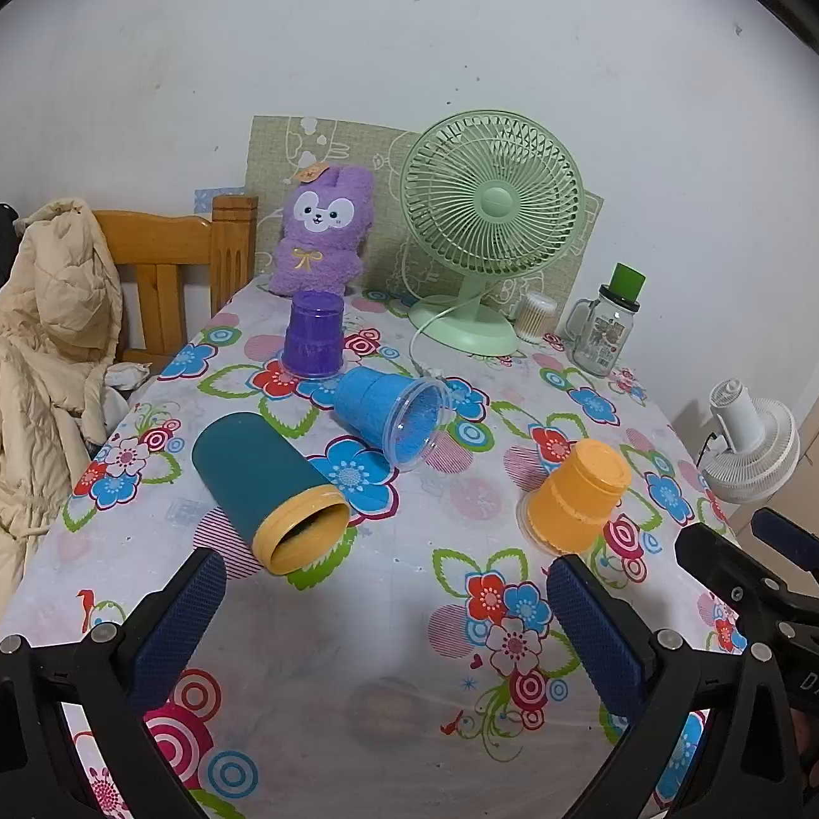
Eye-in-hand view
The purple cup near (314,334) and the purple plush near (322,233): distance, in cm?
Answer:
22.6 centimeters.
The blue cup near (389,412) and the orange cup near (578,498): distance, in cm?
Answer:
15.4 centimeters.
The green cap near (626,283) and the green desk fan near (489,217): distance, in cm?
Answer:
27.8 centimeters.
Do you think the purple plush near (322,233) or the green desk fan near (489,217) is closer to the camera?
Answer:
The green desk fan.
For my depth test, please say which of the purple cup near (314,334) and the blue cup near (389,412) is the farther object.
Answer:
The purple cup.
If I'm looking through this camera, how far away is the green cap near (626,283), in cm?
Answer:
47.4 centimeters.
